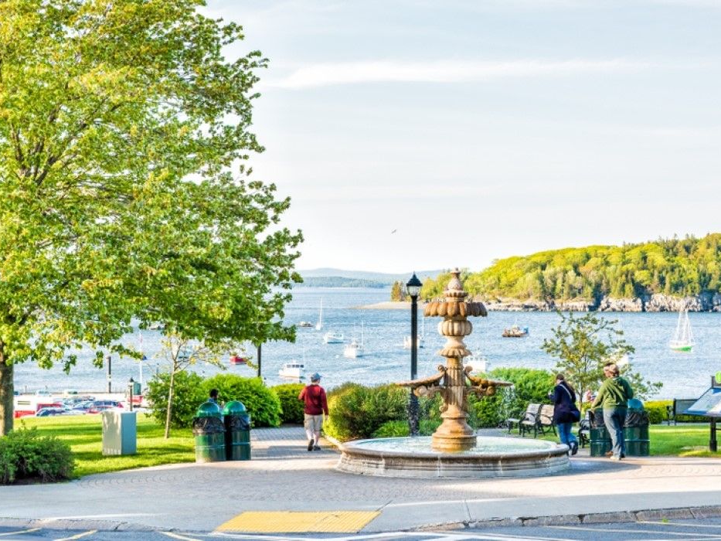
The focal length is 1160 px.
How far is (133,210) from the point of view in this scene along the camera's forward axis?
24661 mm

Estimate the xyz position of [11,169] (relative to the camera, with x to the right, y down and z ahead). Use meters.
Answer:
(-7.30, -2.11, 24.36)

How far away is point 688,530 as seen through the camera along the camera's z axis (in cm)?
1378

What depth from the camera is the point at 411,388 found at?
69.1 feet

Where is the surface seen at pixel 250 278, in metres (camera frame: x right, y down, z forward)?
(-2.56, 0.19, 27.07)

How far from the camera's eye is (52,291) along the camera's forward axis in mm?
23299

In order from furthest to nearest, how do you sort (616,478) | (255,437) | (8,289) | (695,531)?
(255,437) > (8,289) > (616,478) > (695,531)

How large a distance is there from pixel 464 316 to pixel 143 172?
8.81 metres

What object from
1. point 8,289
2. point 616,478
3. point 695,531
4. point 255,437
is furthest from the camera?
point 255,437

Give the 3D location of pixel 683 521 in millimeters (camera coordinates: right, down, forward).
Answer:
(4061, 3152, 14529)

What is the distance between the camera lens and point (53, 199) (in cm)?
2512

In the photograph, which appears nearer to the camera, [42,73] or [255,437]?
[42,73]

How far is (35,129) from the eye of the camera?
24478 millimetres

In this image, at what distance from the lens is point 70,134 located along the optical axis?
25458mm

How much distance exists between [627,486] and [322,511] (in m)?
4.75

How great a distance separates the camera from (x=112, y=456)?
2434cm

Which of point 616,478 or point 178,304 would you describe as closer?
point 616,478

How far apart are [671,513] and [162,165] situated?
14.9 meters

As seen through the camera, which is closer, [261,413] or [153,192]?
[153,192]

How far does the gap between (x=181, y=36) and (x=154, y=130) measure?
12.8 ft

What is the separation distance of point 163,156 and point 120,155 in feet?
3.29

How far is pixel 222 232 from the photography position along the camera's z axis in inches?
1021

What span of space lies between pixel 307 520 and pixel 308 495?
240 cm
